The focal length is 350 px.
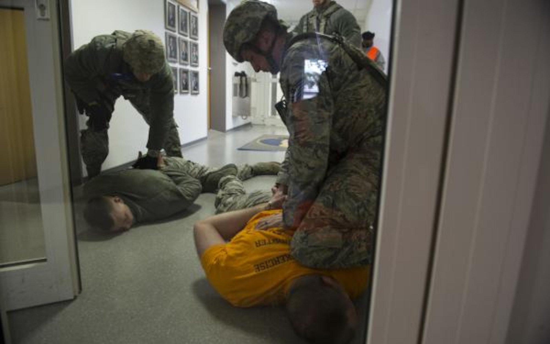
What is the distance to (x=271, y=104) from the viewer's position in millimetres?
2758

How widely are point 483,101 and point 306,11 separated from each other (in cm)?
115

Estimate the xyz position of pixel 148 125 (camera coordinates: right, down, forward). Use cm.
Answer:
(-88, -33, 244)

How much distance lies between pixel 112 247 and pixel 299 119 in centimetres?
98

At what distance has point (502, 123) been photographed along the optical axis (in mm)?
383

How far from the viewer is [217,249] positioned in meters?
1.13

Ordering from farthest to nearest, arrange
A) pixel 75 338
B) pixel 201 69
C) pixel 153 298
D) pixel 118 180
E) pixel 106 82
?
pixel 201 69, pixel 106 82, pixel 118 180, pixel 153 298, pixel 75 338

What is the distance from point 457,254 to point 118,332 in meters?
0.88

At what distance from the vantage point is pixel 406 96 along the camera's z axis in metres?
0.39

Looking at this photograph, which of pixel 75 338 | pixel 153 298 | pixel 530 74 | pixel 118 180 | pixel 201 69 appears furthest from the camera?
pixel 201 69

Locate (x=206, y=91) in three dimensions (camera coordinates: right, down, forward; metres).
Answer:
(-0.92, -1.09, 4.73)

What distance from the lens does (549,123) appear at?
0.39m

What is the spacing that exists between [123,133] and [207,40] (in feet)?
7.82

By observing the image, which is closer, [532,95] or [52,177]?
[532,95]

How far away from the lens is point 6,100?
2.71 ft

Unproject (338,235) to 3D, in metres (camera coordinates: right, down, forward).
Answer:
(0.19, 0.19, 1.05)

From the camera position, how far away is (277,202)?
1347 millimetres

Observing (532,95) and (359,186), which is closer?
(532,95)

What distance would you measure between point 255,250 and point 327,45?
0.67 metres

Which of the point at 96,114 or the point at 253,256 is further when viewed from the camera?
the point at 96,114

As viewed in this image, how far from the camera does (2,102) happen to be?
81 centimetres

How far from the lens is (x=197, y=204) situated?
2.09 metres

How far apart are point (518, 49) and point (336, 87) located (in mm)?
722
